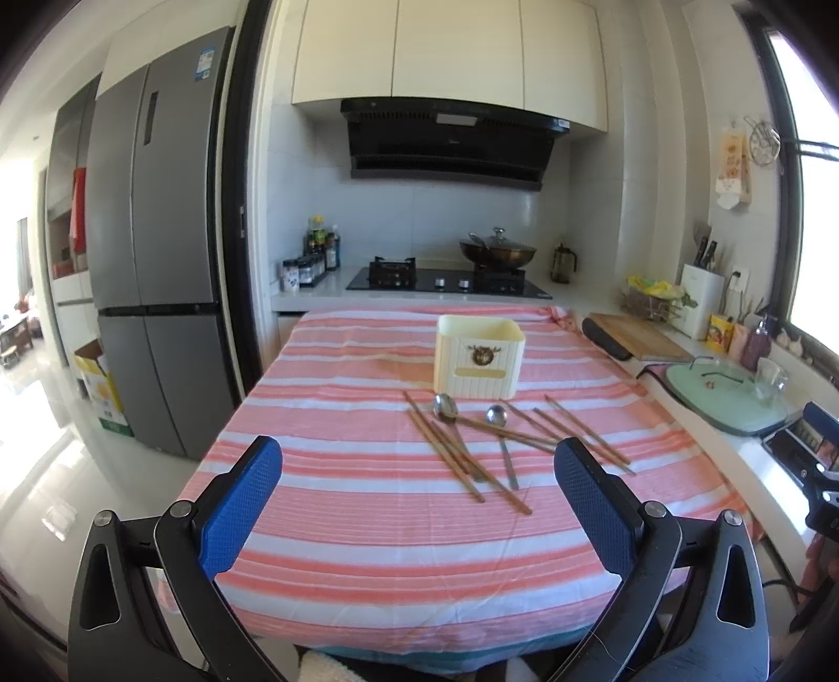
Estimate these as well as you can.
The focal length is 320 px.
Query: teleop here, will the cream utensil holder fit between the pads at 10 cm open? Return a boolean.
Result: false
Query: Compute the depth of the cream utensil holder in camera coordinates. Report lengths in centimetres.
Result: 57.4 cm
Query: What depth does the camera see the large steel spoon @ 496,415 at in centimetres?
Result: 53.9 cm
